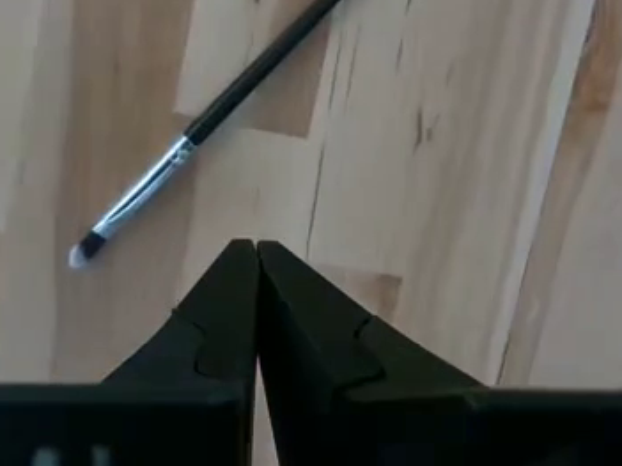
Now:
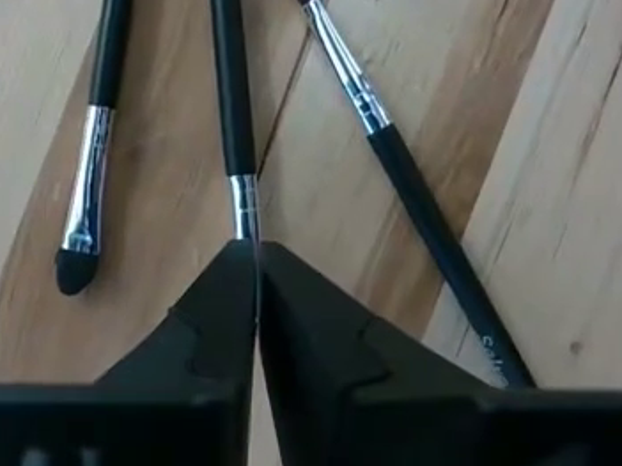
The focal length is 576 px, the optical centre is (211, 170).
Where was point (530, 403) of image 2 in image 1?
on the gripper
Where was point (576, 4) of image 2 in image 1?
out of view
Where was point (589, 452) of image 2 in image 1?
on the gripper
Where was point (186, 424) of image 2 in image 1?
on the gripper
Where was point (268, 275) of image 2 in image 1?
on the gripper
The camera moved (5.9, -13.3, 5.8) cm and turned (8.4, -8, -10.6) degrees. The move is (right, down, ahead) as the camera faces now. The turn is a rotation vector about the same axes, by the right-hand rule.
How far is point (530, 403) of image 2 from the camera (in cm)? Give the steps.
Match in image 1: it moves with the camera, so can't triangulate
Depth by eye ≈ 3.5 cm
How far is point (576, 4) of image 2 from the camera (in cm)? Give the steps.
Match in image 1: out of view, so can't triangulate
Depth by eye ≈ 11.9 cm
